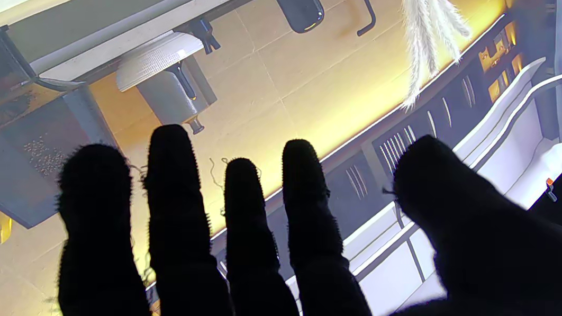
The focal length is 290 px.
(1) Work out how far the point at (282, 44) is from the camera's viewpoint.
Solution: Approximately 53.9 cm.
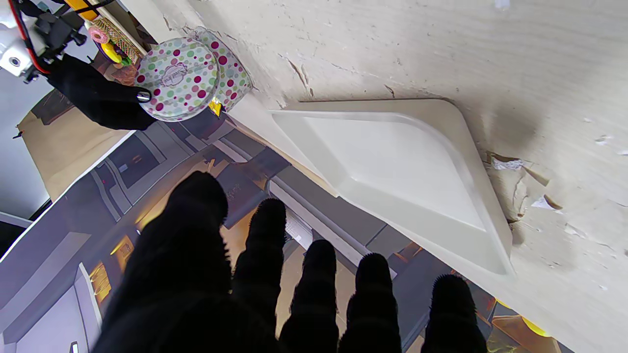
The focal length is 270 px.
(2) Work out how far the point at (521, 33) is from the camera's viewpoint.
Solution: Approximately 12.9 cm.
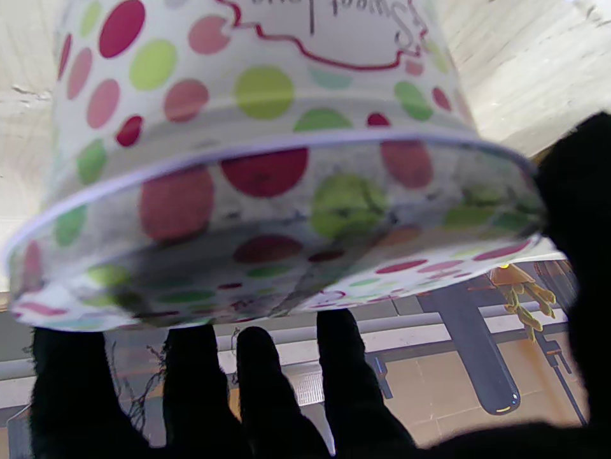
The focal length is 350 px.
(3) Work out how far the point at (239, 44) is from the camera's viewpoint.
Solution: Approximately 6.1 cm.
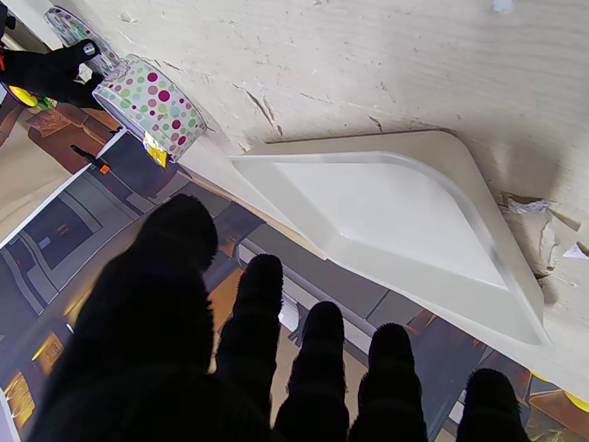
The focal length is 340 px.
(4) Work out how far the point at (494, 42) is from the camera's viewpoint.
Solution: Approximately 13.3 cm.
